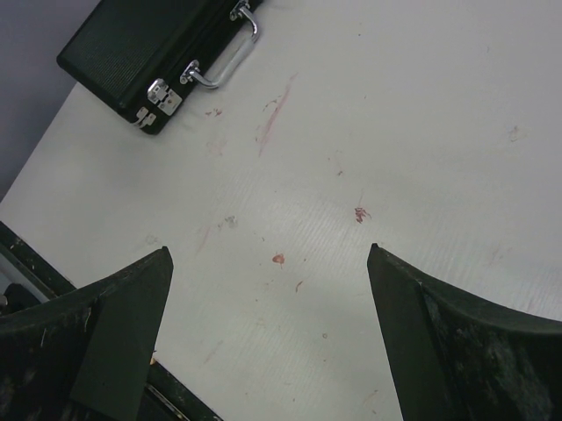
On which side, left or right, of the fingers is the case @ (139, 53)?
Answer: Left, I think.
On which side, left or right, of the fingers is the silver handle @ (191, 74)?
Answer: Left, I think.
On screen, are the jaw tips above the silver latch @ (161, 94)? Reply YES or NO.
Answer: NO.
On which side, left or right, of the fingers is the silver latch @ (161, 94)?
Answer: Left, I think.
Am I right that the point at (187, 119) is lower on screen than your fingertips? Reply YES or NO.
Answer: NO.
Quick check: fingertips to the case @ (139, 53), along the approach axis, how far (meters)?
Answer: 0.35 meters ahead.
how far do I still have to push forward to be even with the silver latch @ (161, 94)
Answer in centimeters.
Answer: Approximately 30 centimeters.
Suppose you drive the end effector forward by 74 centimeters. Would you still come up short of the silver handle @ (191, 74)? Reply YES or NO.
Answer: NO
